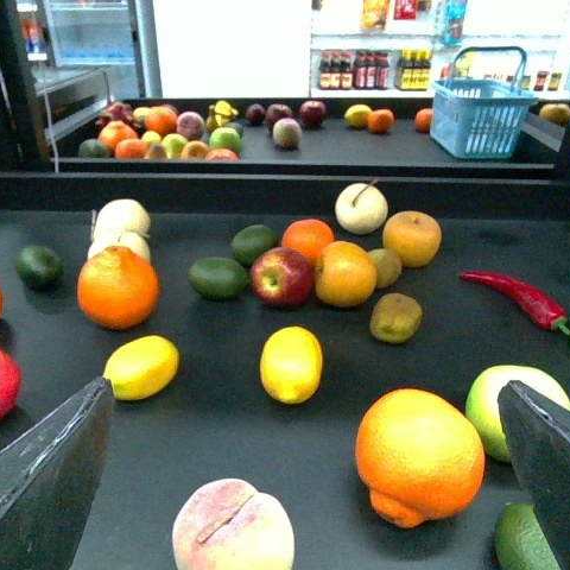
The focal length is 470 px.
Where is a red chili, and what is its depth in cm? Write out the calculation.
Position in the image: (533, 302)
Endpoints: (479, 271), (565, 324)
Apparent span = sqrt((565 - 479)^2 + (324 - 271)^2) = 101 px
Actual span: about 14.1 cm
Depth = focal length * actual span / apparent span = 470 * 14.1 / 101 = 65.6 cm
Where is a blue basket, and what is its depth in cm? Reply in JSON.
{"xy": [475, 118], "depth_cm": 125.7}
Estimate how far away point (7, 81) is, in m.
1.226
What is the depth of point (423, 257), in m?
0.734
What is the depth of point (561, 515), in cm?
8.2
